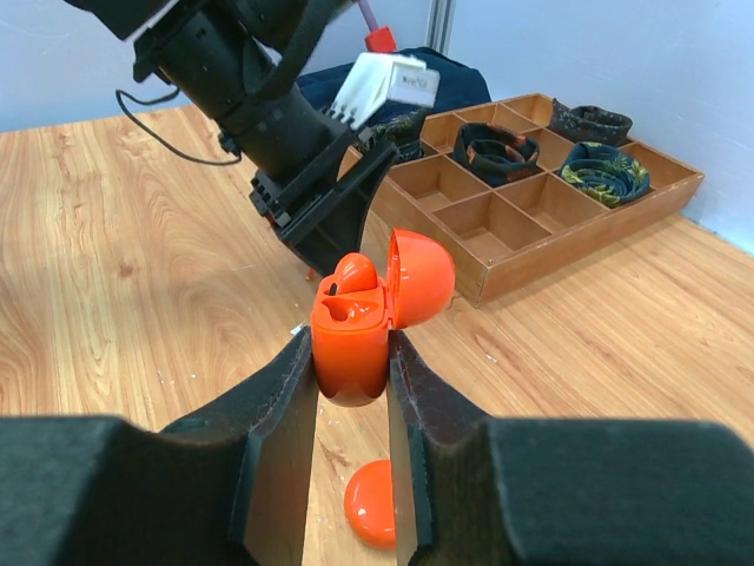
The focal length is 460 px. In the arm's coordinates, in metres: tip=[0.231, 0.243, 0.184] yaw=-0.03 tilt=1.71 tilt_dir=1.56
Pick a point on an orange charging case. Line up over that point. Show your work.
Orange charging case: at (357, 309)
Spot straight below the gripper: (353, 340)
Offset right in the image ≈ 0.000 m
Offset up in the image ≈ -0.010 m, ignoring height (the point only appears above the landing spot because of the viewpoint)
Image right, in the arm's axes = (cos(yaw), sin(yaw)) = (cos(-0.03), sin(-0.03)) = (1.000, -0.030)
Image up, in the arm's axes = (-sin(yaw), cos(yaw)) = (0.030, 1.000)
Move = offset right · image right + offset up · image up = 0.000 · (1.000, -0.030) + (-0.010) · (0.030, 1.000) = (0.000, -0.010) m
Target = tip + move = (0.231, 0.243) + (0.000, -0.010) = (0.231, 0.233) m
Distance to move = √(0.000² + (-0.010)²) = 0.010 m
Lined up to begin with (within 0.02 m)? 0.010 < 0.02, so yes
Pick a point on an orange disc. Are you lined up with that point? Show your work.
Orange disc: at (370, 512)
Spot straight below the gripper: (353, 340)
Offset right in the image ≈ 0.019 m
Offset up in the image ≈ 0.007 m, ignoring height (the point only appears below the landing spot because of the viewpoint)
Image right, in the arm's axes = (cos(yaw), sin(yaw)) = (cos(-0.03), sin(-0.03)) = (1.000, -0.030)
Image up, in the arm's axes = (-sin(yaw), cos(yaw)) = (0.030, 1.000)
Move = offset right · image right + offset up · image up = 0.019 · (1.000, -0.030) + 0.007 · (0.030, 1.000) = (0.019, 0.006) m
Target = tip + move = (0.231, 0.243) + (0.019, 0.006) = (0.250, 0.249) m
Distance to move = √(0.019² + 0.006²) = 0.01992 m
Lined up (within 0.02 m)? 0.01992 < 0.02, so yes
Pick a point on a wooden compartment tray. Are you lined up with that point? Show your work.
Wooden compartment tray: at (520, 230)
Spot straight below the gripper: (353, 340)
Offset right in the image ≈ 0.163 m
Offset up in the image ≈ 0.273 m
Image right, in the arm's axes = (cos(yaw), sin(yaw)) = (cos(-0.03), sin(-0.03)) = (1.000, -0.030)
Image up, in the arm's axes = (-sin(yaw), cos(yaw)) = (0.030, 1.000)
Move = offset right · image right + offset up · image up = 0.163 · (1.000, -0.030) + 0.273 · (0.030, 1.000) = (0.171, 0.268) m
Target = tip + move = (0.231, 0.243) + (0.171, 0.268) = (0.402, 0.511) m
Distance to move = √(0.171² + 0.268²) = 0.318 m
Lined up (within 0.02 m)? 0.318 ≥ 0.02, so no
